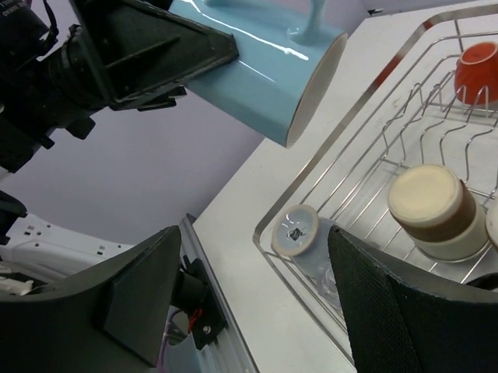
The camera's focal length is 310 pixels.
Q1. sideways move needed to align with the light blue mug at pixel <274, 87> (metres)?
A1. Right: 0.012 m

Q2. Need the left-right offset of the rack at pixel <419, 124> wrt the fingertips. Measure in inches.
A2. Right: 10.0 in

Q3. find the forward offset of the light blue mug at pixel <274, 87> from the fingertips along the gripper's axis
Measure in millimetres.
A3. 74 mm

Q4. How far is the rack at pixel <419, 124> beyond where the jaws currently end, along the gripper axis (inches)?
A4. 11.8 in

